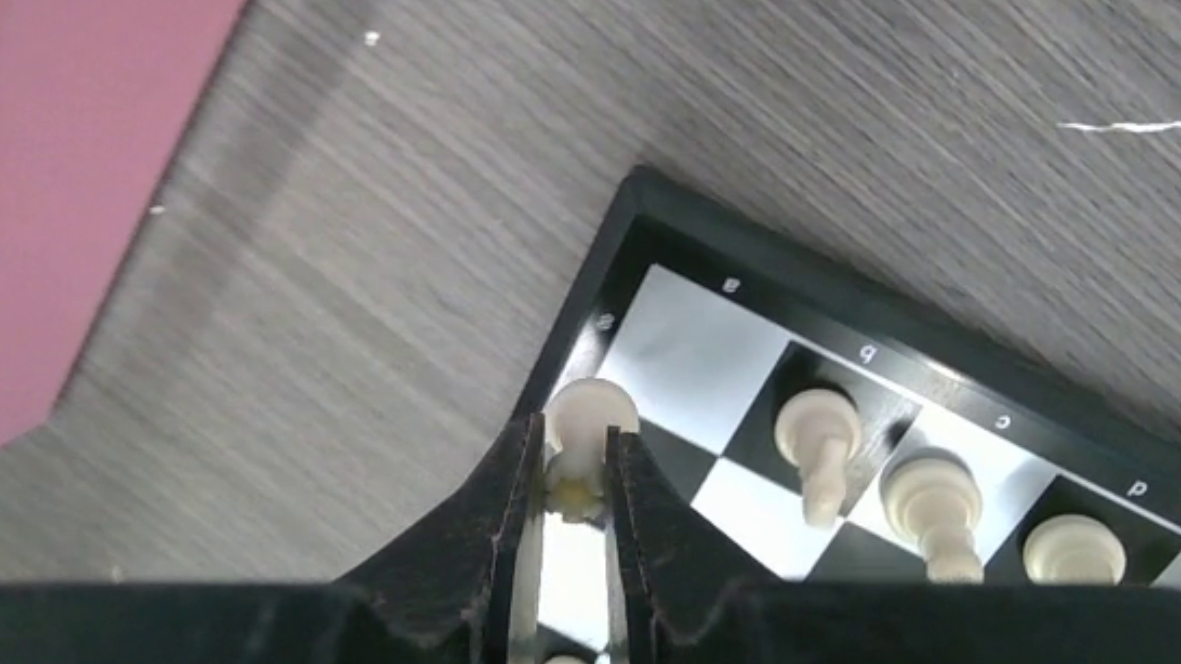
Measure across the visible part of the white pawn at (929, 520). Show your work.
True size ≈ 1.7 cm
Edges: (890, 522), (979, 519)
Size in the image = √((979 - 890)² + (522 - 519)²) = 89 px
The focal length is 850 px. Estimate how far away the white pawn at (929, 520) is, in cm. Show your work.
Distance = focal length · true size / size in the image = 850 · 1.7 / 89 = 16.2 cm
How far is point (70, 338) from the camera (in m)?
0.215
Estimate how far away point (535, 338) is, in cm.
20.3
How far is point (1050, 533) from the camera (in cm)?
17.5
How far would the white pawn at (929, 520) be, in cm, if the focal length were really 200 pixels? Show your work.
Distance = focal length · true size / size in the image = 200 · 1.7 / 89 = 3.8 cm
